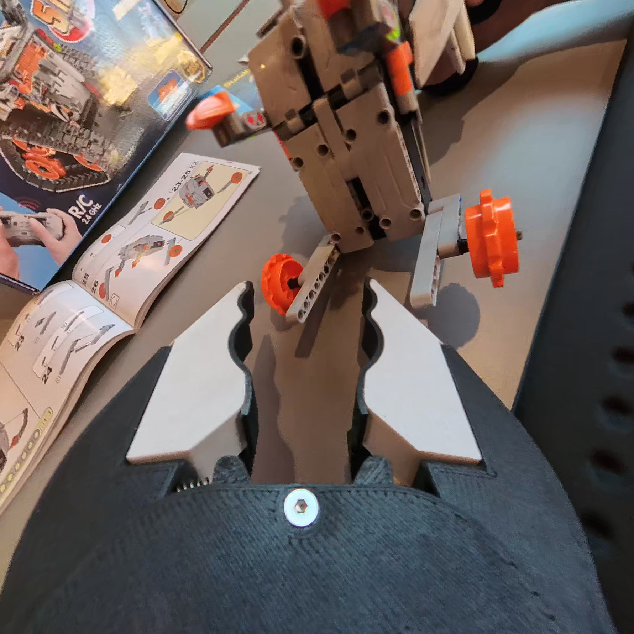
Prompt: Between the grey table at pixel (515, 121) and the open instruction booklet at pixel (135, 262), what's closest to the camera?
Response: The grey table, I think.

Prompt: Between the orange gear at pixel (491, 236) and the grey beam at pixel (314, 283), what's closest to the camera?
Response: The orange gear, I think.

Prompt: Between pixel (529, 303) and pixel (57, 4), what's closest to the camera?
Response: Pixel (529, 303), I think.

